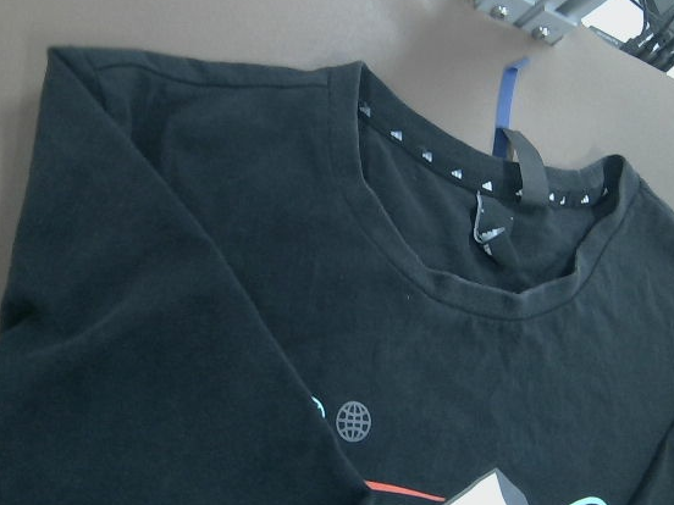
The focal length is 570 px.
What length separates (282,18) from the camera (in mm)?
291

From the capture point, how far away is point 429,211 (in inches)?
11.89

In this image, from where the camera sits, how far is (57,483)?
19.4cm

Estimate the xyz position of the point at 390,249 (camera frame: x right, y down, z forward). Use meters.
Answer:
(0.026, -0.001, 0.283)

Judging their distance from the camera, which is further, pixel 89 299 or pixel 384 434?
pixel 384 434

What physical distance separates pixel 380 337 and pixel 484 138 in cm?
13.8

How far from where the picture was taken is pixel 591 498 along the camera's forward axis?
0.306 meters

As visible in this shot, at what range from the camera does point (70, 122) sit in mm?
233

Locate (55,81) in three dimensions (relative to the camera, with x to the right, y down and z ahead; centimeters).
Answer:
(-11.7, -7.1, 23.5)

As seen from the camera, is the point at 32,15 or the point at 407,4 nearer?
the point at 32,15

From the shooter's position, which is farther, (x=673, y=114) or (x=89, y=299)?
(x=673, y=114)

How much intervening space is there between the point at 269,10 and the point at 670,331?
1.008ft

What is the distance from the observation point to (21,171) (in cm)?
22.5

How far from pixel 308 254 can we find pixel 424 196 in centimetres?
7.6

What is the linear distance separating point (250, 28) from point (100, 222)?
4.98 inches

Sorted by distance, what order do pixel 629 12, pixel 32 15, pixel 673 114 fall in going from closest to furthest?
pixel 32 15
pixel 673 114
pixel 629 12

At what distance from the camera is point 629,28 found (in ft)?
1.758

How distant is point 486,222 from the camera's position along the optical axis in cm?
31.2

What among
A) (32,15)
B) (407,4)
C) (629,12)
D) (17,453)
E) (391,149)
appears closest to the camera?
(17,453)

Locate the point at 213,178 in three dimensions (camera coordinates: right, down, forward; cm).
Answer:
(-5.6, -3.3, 25.5)

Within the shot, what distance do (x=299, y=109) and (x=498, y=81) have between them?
5.41 inches

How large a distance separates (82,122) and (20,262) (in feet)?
0.208

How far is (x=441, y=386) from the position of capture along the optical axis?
28.2 cm
